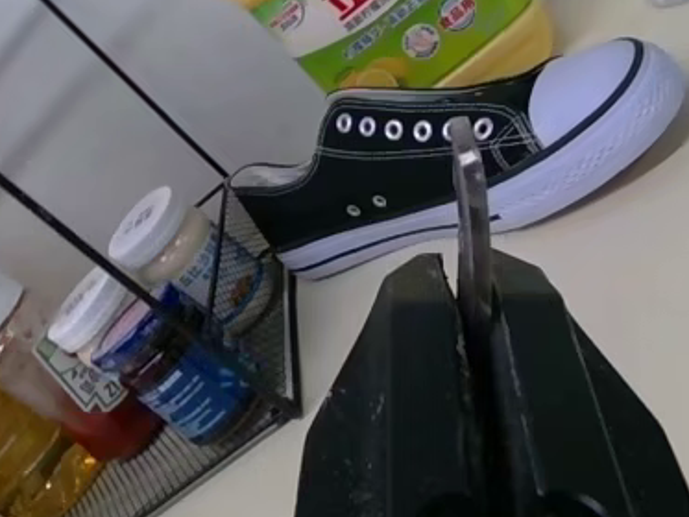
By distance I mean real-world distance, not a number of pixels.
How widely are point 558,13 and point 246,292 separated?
28.4 centimetres

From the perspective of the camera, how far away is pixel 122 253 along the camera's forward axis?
1.466ft

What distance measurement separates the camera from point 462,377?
72 millimetres

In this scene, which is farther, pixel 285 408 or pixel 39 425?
pixel 39 425

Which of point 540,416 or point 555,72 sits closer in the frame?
point 540,416

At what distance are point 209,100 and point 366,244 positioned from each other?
0.650ft

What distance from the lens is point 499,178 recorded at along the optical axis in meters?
0.344

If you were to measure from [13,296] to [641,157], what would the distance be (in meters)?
0.363

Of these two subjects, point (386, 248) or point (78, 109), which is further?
point (78, 109)

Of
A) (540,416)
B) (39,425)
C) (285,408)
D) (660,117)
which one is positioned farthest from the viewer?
(39,425)

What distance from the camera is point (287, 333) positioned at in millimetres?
443

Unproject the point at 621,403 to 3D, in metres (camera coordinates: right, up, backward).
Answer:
(0.026, -0.014, -0.069)

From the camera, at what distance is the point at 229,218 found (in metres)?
0.523

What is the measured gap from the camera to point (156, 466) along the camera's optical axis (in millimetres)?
458

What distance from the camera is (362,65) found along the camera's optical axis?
1.436ft

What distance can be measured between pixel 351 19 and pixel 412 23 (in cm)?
3.6

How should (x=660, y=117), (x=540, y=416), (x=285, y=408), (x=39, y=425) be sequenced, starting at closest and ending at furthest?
(x=540, y=416) → (x=660, y=117) → (x=285, y=408) → (x=39, y=425)

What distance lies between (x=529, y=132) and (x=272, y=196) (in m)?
0.177

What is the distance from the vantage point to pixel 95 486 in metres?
0.496

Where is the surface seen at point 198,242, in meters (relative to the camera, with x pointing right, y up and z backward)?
(-0.089, 0.010, -0.452)

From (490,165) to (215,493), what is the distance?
0.735ft

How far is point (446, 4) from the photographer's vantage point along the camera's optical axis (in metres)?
0.418

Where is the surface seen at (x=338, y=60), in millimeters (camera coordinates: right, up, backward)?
(-3, 122, -439)
